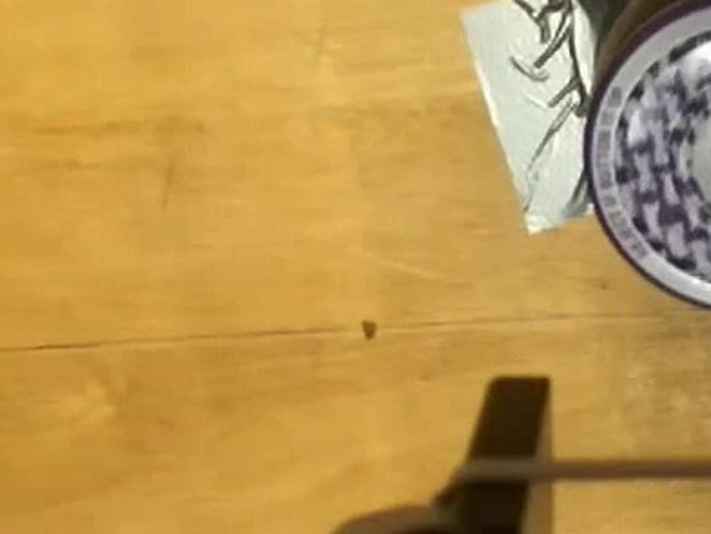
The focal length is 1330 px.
> How far does the camera sit from the spot at (20,235)?
Looks like 18.0 in.
> Quick one: depth of the spot at (581,98)?
It's roughly 15.2 in from the lens.
> From the camera, how far is the spot at (360,11)?
It's 15.6 in away.
> Estimate the camera's range to the spot at (568,302).
16.2 in from the camera.
> camera to the spot at (476,195) distance pls
Estimated at 16.0 in.
> Please report the distance between the lens and the spot at (352,15).
Roughly 15.6 in from the viewpoint.
